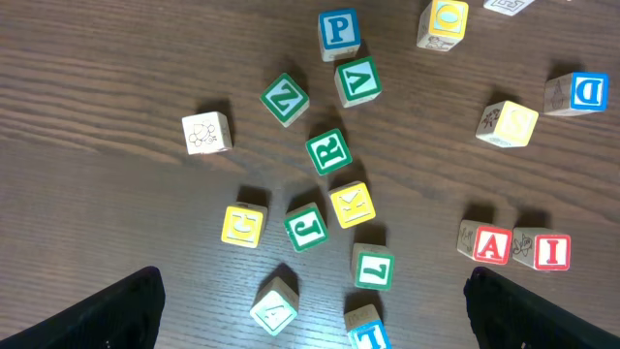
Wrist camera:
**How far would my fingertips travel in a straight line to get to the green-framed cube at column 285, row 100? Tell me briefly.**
About 0.184 metres straight-line.

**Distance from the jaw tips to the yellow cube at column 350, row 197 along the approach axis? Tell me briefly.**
0.151 metres.

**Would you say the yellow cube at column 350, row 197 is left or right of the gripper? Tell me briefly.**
Easy: right.

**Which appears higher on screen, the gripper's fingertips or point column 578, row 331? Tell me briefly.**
In the camera image, the gripper's fingertips appear higher than point column 578, row 331.

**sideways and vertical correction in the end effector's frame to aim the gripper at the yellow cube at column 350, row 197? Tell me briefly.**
You'd move 0.031 metres to the right and 0.057 metres down.

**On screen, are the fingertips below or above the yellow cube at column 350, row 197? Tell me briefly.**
The fingertips appear below the yellow cube at column 350, row 197 in the image.

